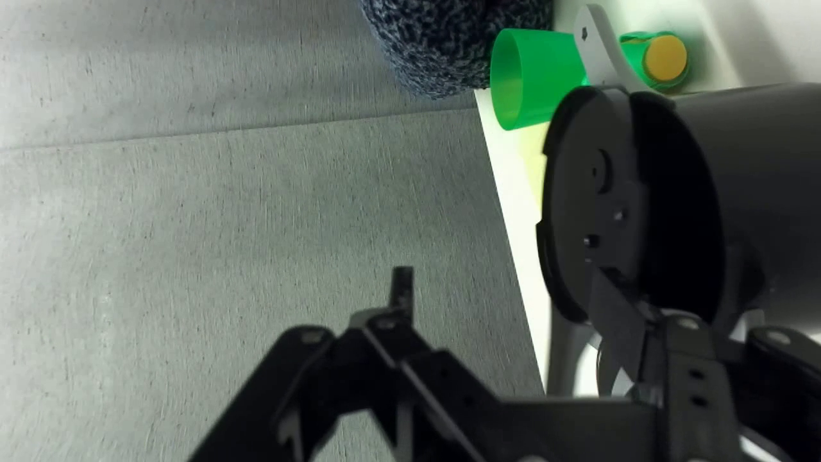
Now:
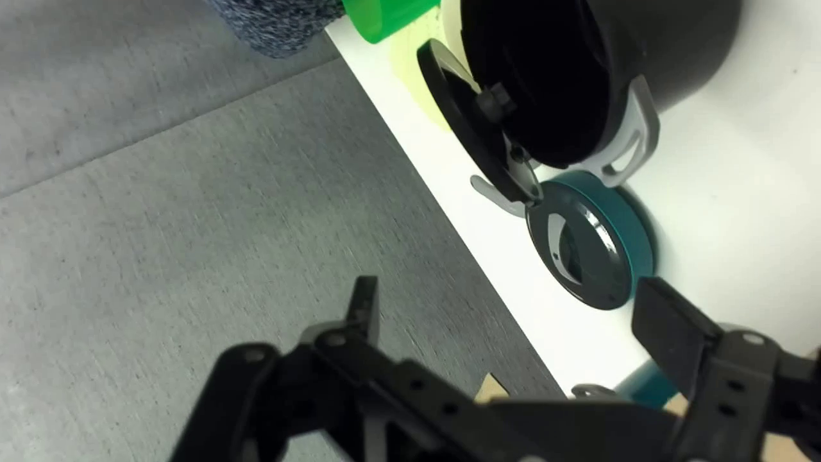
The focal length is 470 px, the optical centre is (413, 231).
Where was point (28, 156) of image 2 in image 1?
[190, 109]
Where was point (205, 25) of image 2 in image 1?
[371, 43]
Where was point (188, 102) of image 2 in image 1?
[331, 105]
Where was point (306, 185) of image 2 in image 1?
[403, 214]
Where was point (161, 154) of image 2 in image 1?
[292, 144]
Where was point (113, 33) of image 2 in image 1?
[294, 27]
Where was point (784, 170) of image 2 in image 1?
out of view
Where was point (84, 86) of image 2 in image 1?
[254, 66]
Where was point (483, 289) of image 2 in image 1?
[535, 381]
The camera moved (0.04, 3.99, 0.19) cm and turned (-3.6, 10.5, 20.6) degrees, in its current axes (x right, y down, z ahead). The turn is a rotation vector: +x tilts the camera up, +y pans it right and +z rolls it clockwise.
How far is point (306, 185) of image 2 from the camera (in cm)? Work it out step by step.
In image 1: (403, 214)
Lens distortion: small
Without the rotation = (403, 214) rotated by (3.6, -10.5, -20.6) degrees = (306, 205)
Disparity in y = 205 - 185 = 20 px
Pixels from centre = 205 - 231 = -26 px
Depth = (focal length * move down - pixels from centre * move ahead) / disparity = (470 * 3.99 - (-26) * 0.19) / 20 = (1875.3 - (-4.94)) / 20 = 1880.24 / 20 = 94.0 cm
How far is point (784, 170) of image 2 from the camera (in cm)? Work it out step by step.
In image 1: out of view, so can't triangulate
Depth: about 23.1 cm
